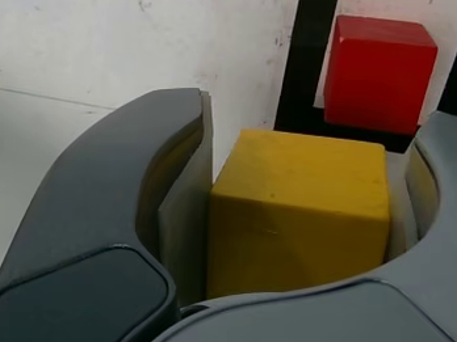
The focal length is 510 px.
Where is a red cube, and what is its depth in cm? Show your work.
Position in the image: (380, 59)
Edges: (328, 65), (428, 81)
Size in pixels = sqrt((428 - 328)^2 + (81 - 65)^2) = 101 px
True size ≈ 4.1 cm
Depth = focal length * true size / size in pixels = 510 * 4.1 / 101 = 20.7 cm
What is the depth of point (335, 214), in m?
0.110
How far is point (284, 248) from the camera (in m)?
0.116
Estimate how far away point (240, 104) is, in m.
0.276
